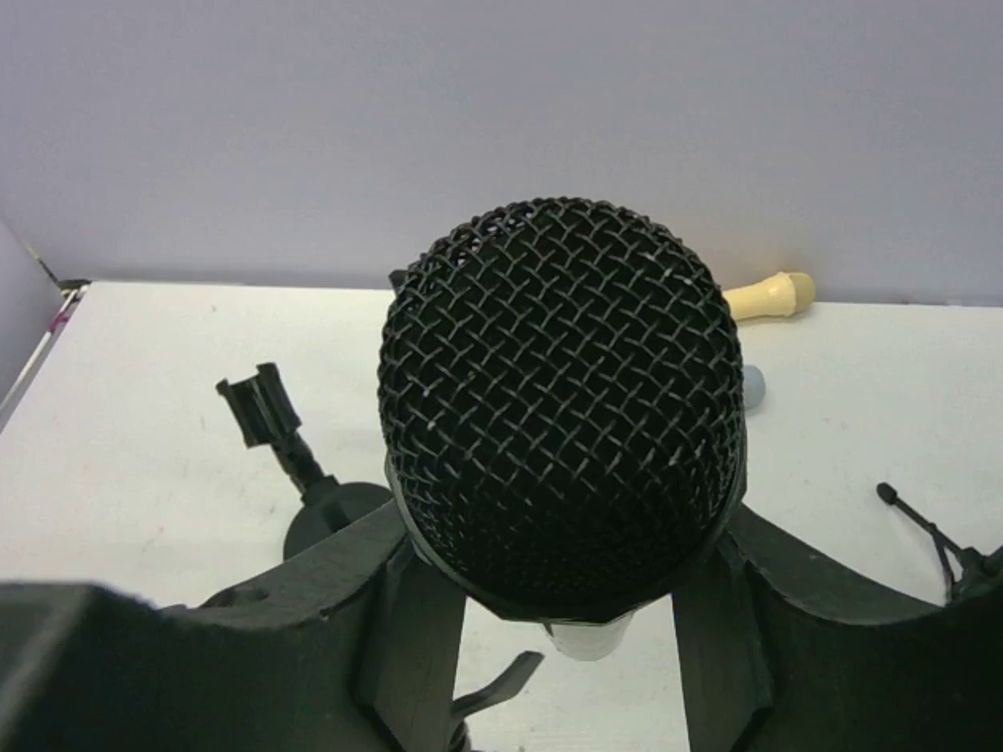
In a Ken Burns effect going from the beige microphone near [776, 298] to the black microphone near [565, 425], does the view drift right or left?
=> left
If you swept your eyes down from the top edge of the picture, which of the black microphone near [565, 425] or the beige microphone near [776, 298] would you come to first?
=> the beige microphone
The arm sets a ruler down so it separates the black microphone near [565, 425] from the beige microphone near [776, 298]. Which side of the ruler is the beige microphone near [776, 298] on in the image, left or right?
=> right
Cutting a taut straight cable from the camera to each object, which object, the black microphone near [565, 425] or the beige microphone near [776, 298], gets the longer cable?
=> the beige microphone
